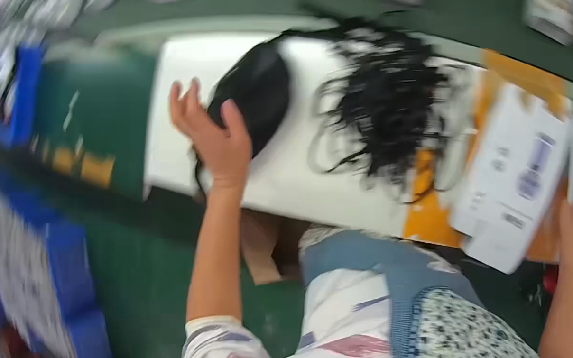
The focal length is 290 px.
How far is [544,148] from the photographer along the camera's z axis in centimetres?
33.5

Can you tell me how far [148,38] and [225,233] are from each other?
62.4 cm

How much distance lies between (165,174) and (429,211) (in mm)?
591

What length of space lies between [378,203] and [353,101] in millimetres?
193

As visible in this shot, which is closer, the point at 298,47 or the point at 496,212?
the point at 496,212

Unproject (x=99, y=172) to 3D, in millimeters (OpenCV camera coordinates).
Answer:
(-592, -21, 779)

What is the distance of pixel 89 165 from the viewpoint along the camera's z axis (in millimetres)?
800

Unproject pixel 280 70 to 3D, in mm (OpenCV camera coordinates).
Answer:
(-15, -206, 530)

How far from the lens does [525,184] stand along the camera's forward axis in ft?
1.15

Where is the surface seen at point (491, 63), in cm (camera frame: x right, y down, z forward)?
(38.5, -22.8, 42.8)

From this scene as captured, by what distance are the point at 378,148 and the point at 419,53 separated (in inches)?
8.03

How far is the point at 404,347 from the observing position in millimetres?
191

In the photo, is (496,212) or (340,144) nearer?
(496,212)

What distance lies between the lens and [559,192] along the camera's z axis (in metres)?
0.33

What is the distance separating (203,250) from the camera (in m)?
0.36

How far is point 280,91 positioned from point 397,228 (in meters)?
0.34

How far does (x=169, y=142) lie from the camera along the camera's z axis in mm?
652

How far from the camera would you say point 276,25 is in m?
0.54

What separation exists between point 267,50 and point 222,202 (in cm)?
32.0

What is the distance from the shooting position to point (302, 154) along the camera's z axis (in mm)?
560
